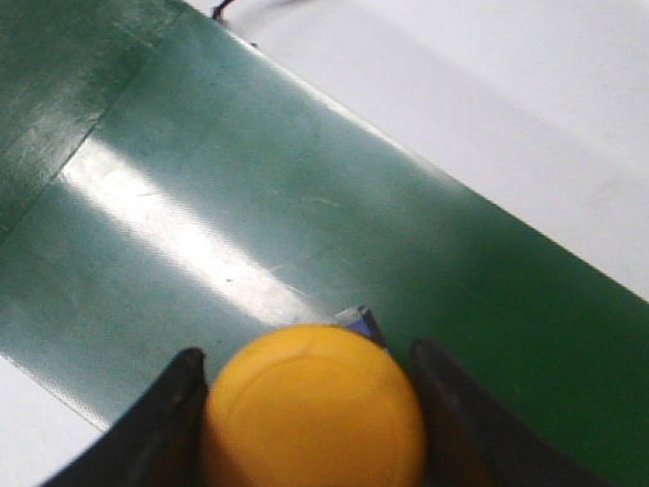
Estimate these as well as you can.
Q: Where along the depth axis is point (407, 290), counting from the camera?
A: Its depth is about 22.8 centimeters.
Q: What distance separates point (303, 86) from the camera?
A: That's 23.9 centimeters.
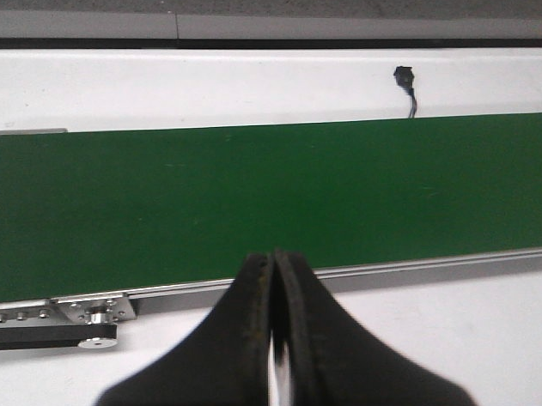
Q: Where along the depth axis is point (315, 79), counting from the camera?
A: Its depth is about 53.2 centimeters.
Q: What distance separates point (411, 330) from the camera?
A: That's 39.4 centimeters.
